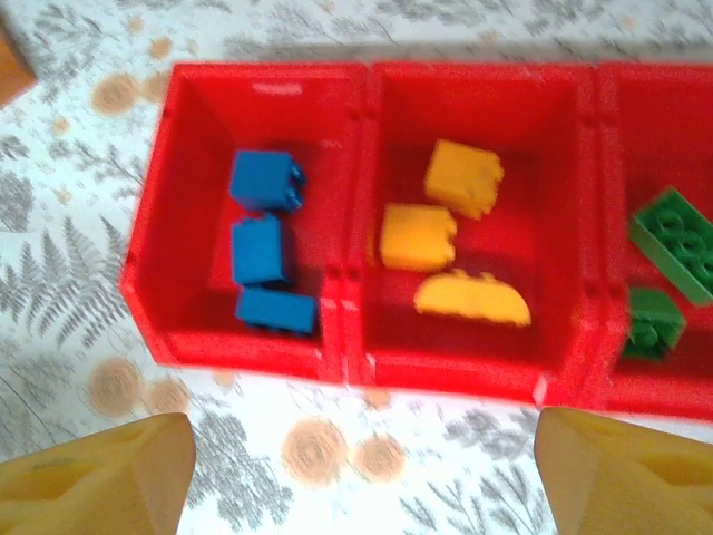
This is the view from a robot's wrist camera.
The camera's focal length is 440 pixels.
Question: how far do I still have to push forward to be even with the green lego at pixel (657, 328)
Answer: 13.2cm

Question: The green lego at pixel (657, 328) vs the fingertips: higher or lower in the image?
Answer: Higher

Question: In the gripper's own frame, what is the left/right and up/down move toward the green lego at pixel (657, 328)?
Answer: Right by 16.6cm; down by 6.1cm

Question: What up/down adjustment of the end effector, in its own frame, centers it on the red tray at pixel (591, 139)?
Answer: Up by 3.8cm

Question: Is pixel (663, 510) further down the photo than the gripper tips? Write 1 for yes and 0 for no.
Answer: 1

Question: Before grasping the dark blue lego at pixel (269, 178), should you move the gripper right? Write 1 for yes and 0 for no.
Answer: 0

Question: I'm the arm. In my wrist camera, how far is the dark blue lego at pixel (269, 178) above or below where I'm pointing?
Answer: Up by 0.4cm

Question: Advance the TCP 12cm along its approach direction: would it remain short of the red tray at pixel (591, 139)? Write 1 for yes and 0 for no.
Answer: 1

